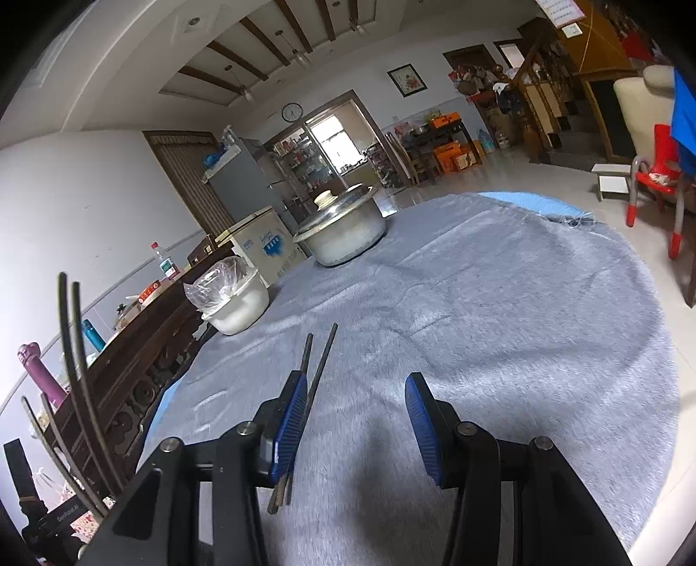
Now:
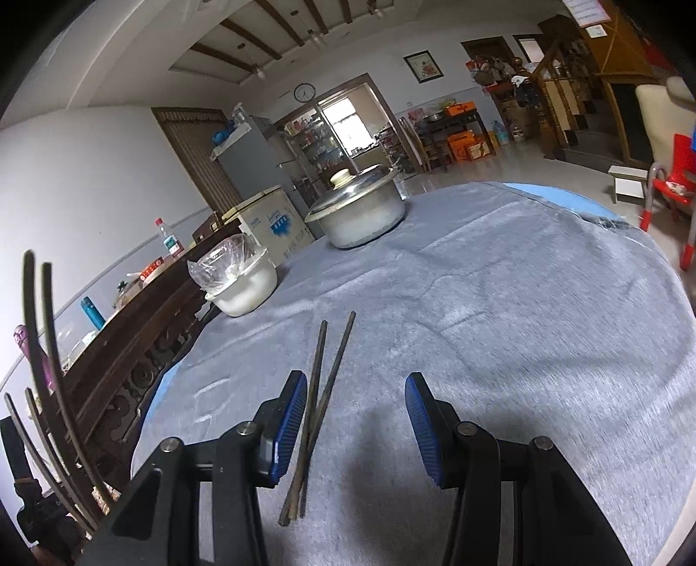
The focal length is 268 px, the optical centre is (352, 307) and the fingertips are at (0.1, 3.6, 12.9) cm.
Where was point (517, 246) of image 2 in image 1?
[485, 252]
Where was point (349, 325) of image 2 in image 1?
[331, 336]
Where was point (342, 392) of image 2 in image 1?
[323, 395]
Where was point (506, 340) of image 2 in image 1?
[468, 339]
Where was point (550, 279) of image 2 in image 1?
[513, 280]
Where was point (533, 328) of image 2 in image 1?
[494, 326]
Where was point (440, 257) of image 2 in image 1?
[414, 268]
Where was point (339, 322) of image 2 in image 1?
[323, 334]
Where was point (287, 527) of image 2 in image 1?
[275, 516]
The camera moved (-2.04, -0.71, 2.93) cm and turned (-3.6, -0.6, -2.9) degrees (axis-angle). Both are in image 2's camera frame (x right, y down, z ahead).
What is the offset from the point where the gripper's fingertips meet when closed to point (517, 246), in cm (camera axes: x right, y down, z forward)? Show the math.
Same point in image 1: (485, 252)
Lens distortion: too large to triangulate
Depth by eye ≈ 25.9 cm
Right of the camera ≈ 18.9 cm
Down from the camera ≈ -6.9 cm
From the fingertips = (right, down, depth) - fingertips = (18.9, -6.9, 25.9) - (0.1, 3.6, 12.9) = (18.8, -10.5, 13.0) cm
Between the fingers? no
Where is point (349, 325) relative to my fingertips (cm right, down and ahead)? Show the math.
Same point in image 1: (331, 336)
Lens distortion: small
Without the rotation = (331, 336) rotated by (3.6, 0.6, 2.9) degrees = (333, 318)
Disparity in x = 333 - 349 = -16 px
Pixels from centre = 333 - 352 = -19 px
Depth = (focal length · move right - pixels from centre · move ahead) / disparity = (268 · (-2.04) - (-19) · 2.93) / (-16) = (-546.72 - (-55.67)) / (-16) = -491.05 / (-16) = 30.7 cm
Right of the camera = (x - centre x) · depth / focal length = (349 - 352) · 30.7 / 268 = -0.3 cm
Down from the camera = (y - centre y) · depth / focal length = (325 - 307) · 30.7 / 268 = 2.1 cm
From the fingertips = (right, down, depth) - fingertips = (-0.3, 2.1, 30.7) - (0.1, 3.6, 12.9) = (-0.4, -1.5, 17.8) cm
Between the fingers? no
